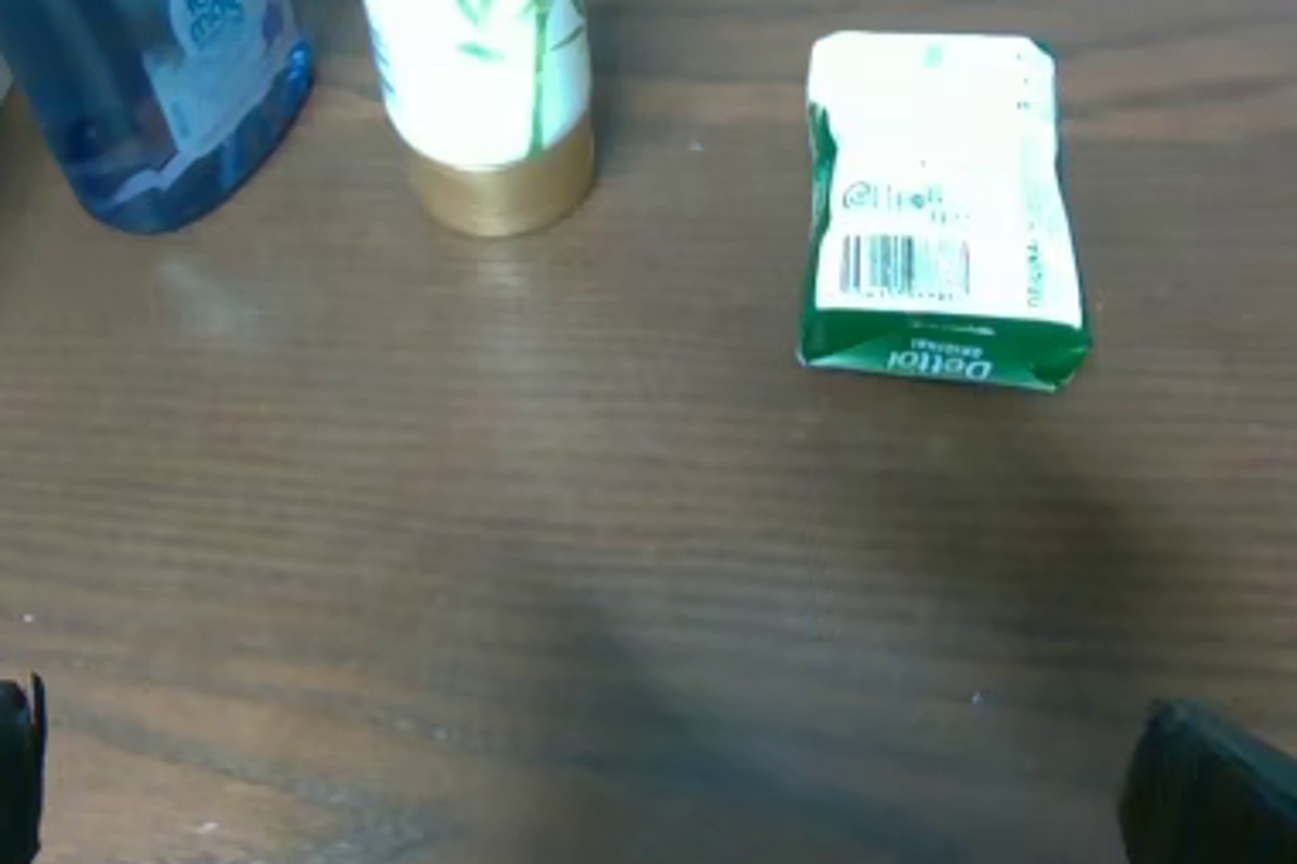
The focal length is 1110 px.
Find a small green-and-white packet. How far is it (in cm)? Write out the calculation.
Location: (947, 213)
Edge pixels: (814, 207), (1066, 214)
Span in the image = √((1066 - 814)² + (214 - 207)²) = 252 px
Actual span ≈ 5.2 cm
Depth = focal length × actual span / span in the image = 1110 × 5.2 / 252 = 22.9 cm
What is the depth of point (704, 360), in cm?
24.8
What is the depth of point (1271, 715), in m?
0.195
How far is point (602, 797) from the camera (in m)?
0.195
